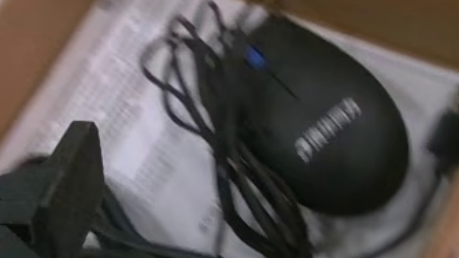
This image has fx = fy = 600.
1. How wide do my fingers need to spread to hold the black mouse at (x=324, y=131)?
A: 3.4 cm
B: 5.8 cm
B
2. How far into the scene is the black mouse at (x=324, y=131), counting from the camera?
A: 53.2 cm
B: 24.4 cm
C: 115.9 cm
B
